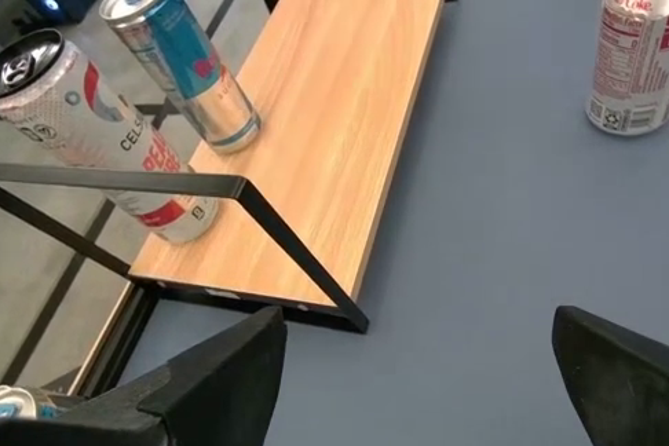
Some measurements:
Approaching the white can at pixel column 651, row 28 to sweep it apart from the blue-tabbed can at pixel column 156, row 26: come at it from the left or right, in camera terms?
Left
Suppose the image were accidentally flipped left-to-right. On which side of centre would the blue-tabbed can at pixel column 156, row 26 then be, left or right?
Right
Scanning the camera image from right to left, does the white can at pixel column 651, row 28 show up later than the gripper?
No
